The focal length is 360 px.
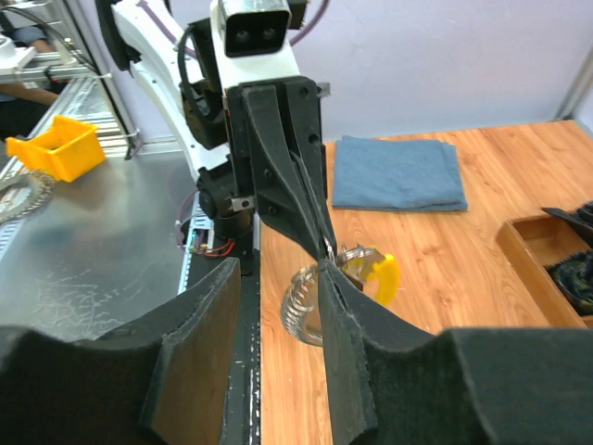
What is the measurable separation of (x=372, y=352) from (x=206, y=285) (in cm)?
7.4

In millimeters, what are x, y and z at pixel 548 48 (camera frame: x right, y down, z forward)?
(529, -356, 741)

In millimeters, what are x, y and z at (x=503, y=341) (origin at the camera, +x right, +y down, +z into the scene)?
(19, 11, 33)

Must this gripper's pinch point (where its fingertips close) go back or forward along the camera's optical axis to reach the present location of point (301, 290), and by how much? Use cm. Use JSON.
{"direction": "forward", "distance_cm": 9.0}

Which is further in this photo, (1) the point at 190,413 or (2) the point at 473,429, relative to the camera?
(1) the point at 190,413

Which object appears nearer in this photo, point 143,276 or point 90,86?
point 143,276

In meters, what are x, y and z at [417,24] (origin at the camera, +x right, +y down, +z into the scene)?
(0.240, -0.379, 0.693)

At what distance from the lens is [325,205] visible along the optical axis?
234 mm

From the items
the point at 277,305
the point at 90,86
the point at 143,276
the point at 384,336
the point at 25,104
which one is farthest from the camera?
the point at 25,104

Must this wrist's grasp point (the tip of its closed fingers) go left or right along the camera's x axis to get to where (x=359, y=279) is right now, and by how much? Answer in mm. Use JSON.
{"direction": "right", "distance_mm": 49}

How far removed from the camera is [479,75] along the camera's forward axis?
775 mm

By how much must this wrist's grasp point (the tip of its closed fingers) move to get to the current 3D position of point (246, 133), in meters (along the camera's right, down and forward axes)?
(-0.026, -0.079, 0.102)

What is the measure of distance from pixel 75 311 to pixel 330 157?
0.547 metres

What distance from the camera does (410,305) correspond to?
0.530 m

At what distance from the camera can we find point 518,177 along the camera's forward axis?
2.277 ft

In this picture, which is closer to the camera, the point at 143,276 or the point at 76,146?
the point at 143,276

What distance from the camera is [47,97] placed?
1187 mm

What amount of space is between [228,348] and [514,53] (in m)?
0.881

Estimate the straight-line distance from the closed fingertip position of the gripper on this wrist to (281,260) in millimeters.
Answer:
454

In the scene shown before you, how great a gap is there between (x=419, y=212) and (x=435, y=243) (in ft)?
0.233

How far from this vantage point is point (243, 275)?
0.581 m

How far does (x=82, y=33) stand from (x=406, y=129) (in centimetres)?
69.9

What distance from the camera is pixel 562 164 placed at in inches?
28.03

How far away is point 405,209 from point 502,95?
0.416 meters

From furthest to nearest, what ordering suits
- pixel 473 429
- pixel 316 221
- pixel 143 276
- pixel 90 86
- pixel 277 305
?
pixel 90 86 > pixel 143 276 > pixel 277 305 > pixel 316 221 > pixel 473 429

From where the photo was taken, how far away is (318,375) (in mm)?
471

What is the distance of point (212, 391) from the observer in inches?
3.80
